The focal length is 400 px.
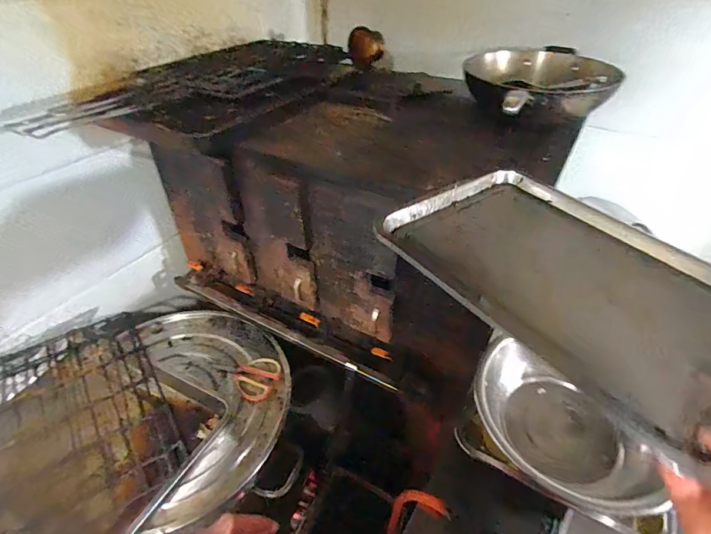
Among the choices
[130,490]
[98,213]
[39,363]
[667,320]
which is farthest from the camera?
[98,213]

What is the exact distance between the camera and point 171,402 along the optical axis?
883 millimetres

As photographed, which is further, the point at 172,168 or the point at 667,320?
the point at 172,168

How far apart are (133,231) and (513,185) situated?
98.9 centimetres

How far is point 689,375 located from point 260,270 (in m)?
0.863

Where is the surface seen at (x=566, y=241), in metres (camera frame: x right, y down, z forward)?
(0.271, -0.032, 0.515)

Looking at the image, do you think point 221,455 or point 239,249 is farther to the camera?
point 239,249

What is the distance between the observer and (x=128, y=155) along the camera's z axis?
0.996 meters

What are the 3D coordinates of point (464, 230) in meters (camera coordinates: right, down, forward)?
(0.143, -0.048, 0.526)

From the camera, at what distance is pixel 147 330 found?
104.1cm

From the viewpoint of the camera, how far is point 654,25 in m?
1.114

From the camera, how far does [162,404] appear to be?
2.731ft

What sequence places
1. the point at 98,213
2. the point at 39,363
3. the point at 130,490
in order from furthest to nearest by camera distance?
the point at 98,213 → the point at 39,363 → the point at 130,490

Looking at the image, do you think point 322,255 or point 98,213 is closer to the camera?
point 322,255

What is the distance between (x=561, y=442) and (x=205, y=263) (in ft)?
3.135

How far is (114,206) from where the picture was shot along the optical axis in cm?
103.2

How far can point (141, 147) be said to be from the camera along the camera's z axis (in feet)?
3.304

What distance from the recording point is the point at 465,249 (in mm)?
504

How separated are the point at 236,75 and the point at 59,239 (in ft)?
1.864

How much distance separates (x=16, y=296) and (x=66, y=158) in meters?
0.331

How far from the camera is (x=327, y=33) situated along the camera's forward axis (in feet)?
4.485

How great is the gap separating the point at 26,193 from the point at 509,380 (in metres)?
1.025

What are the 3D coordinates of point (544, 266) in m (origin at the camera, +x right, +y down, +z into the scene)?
(0.230, -0.001, 0.487)
